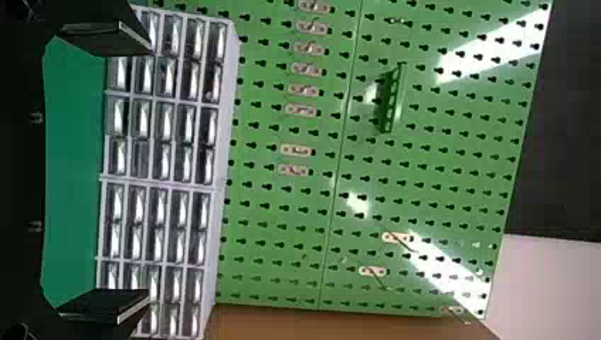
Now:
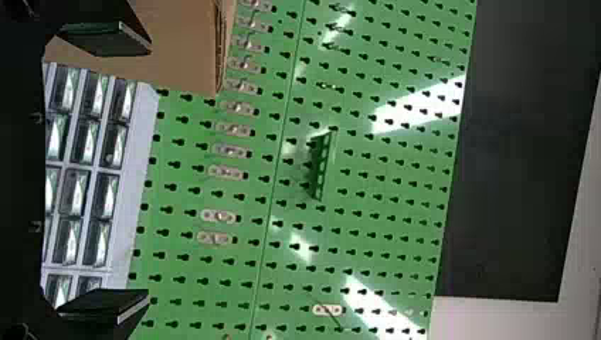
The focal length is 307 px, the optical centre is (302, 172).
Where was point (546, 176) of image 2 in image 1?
out of view
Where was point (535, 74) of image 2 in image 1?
out of view
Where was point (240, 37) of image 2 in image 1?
out of view
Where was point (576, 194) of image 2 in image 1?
out of view
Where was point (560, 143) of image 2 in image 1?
out of view
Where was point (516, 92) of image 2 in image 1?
out of view
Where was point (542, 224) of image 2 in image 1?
out of view
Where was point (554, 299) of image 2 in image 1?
out of view
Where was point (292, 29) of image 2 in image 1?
out of view
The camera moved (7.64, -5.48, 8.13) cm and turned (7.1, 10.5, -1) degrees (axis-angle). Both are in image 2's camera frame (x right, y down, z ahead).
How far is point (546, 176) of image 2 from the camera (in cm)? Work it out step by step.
Same point in image 1: out of view, so can't triangulate
Depth by eye ≈ 101.1 cm
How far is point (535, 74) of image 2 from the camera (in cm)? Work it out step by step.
Same point in image 1: out of view, so can't triangulate
Depth by eye ≈ 99.2 cm
